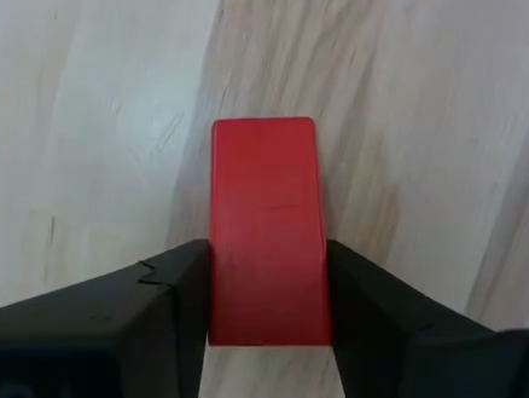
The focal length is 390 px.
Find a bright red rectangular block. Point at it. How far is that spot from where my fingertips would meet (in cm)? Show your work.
Where the fingertips would meet: at (262, 261), depth ≈ 11.0 cm
Bright red rectangular block: at (268, 243), depth ≈ 9.3 cm
Ahead = object depth - fingertip depth = 9.3 - 11.0 = -1.7 cm
Right of the fingertips ≈ 0.0 cm
Down from the fingertips ≈ -0.7 cm
Total distance = √(ahead² + right² + down²) = √((-1.7)² + 0.0² + (-0.7)²) = 1.8 cm
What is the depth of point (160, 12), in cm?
11.3
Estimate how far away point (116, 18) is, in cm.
11.5
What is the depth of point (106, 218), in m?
0.12
